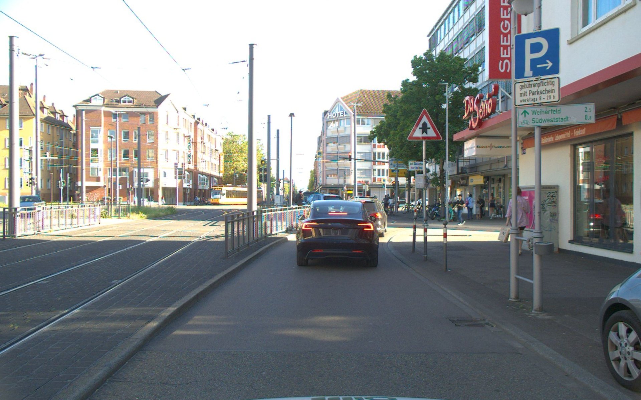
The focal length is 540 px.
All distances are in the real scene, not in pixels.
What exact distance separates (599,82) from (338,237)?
5603 millimetres

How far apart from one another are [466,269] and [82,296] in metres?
7.37

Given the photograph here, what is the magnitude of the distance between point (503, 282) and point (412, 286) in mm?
1663

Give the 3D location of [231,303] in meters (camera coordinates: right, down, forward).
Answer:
(-1.37, 1.48, 7.80)

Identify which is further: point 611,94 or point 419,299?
point 611,94

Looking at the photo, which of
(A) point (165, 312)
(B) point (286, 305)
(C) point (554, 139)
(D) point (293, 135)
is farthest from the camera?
(D) point (293, 135)

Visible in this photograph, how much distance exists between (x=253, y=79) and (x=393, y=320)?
13.7 meters

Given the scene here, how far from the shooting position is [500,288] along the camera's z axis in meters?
8.99

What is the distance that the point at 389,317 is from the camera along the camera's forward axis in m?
6.93

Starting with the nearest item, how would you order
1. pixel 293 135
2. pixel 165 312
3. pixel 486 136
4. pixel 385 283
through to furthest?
pixel 165 312 → pixel 385 283 → pixel 486 136 → pixel 293 135

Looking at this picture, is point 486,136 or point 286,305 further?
point 486,136

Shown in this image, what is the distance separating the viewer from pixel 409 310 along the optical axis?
738 cm

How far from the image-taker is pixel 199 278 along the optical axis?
929cm

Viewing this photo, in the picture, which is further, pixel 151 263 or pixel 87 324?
pixel 151 263

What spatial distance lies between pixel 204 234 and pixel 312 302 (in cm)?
1302

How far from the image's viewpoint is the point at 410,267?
12094mm

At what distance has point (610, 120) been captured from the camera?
1129cm

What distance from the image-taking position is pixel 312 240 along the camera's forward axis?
37.1 ft

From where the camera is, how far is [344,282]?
9.80 metres

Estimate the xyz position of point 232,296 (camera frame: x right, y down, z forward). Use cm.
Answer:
(-145, 148, 841)

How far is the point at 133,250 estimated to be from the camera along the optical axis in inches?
563

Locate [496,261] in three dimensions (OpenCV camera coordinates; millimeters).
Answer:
(3976, 1424, 12510)

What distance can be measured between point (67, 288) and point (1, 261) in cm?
483
